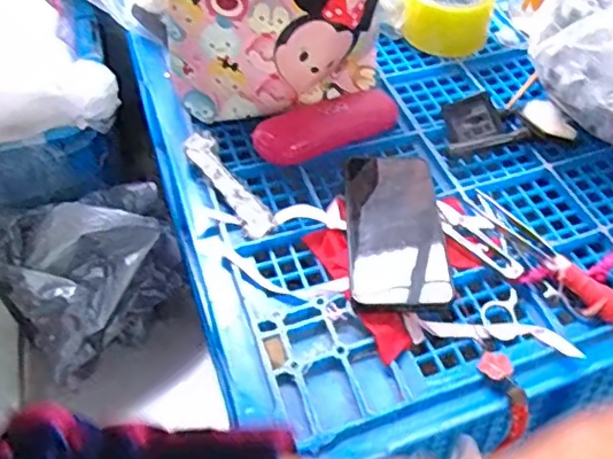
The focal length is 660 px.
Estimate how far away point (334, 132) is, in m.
0.610
